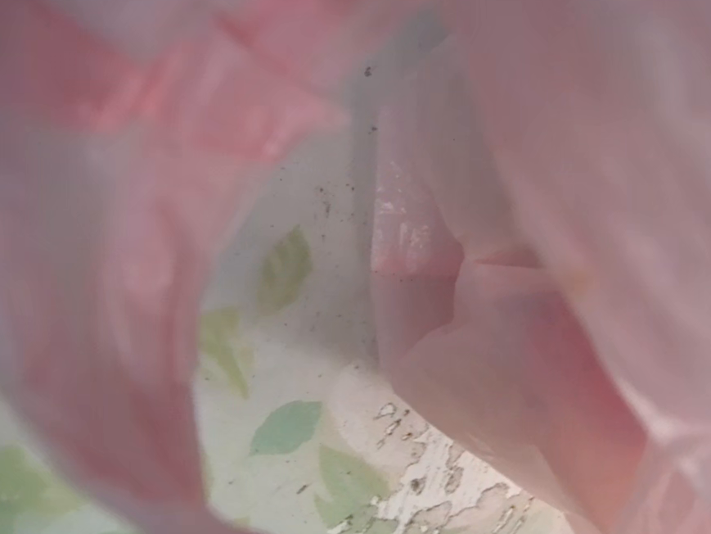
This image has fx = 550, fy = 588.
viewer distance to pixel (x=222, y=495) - 20.5 centimeters
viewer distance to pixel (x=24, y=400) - 20.9 centimeters
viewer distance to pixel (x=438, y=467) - 20.9 centimeters
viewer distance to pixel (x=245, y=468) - 20.7 centimeters
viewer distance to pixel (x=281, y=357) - 21.4 centimeters
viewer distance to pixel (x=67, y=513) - 20.4 centimeters
